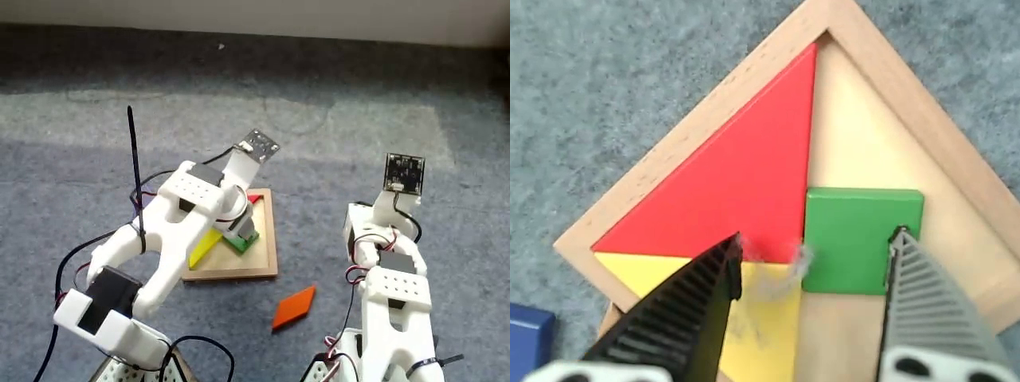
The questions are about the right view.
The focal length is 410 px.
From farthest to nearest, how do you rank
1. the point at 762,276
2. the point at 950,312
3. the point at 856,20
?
the point at 762,276 → the point at 856,20 → the point at 950,312

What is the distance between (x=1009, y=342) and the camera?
144 mm

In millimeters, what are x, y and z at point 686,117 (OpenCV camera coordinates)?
(-23, -22, 118)

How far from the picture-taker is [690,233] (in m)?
0.128

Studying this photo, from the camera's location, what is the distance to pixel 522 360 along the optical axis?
14.7cm

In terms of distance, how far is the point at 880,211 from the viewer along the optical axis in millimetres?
121

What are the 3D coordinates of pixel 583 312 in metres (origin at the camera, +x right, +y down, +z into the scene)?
(-0.066, 0.045, 0.150)

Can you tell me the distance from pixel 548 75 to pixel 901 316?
4.76 inches

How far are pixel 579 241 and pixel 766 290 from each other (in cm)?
6.2

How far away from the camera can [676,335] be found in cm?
8.9

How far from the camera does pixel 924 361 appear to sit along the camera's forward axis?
73mm

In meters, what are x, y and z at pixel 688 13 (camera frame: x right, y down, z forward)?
(-0.022, -0.051, 0.118)

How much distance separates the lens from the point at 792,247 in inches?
4.98

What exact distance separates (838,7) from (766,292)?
86 mm

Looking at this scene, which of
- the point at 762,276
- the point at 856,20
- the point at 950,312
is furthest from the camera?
the point at 762,276

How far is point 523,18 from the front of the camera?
0.121 metres

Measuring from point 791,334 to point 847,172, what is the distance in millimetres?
57

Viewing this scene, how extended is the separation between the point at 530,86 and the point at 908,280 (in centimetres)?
12.4

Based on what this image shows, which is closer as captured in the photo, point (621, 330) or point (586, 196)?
point (621, 330)

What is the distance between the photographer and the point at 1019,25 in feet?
0.370

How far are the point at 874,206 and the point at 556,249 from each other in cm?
10.2

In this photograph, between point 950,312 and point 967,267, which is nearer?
point 950,312
